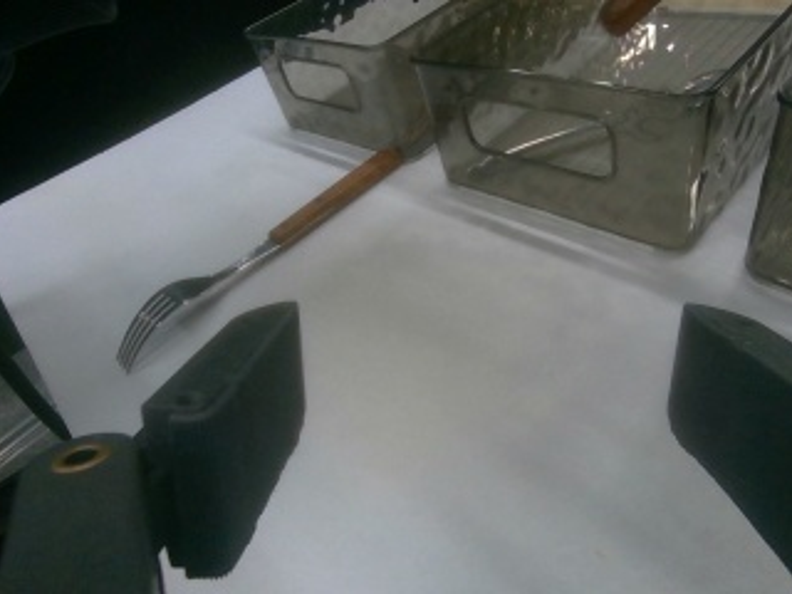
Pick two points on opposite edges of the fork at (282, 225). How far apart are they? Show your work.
True size ~ 19.4 cm
Edge pixels: (120, 348), (384, 148)
Apparent size = sqrt((384 - 120)**2 + (348 - 148)**2) = 331 px
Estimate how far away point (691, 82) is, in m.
0.340
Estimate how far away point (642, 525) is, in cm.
16.8
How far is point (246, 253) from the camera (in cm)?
32.2
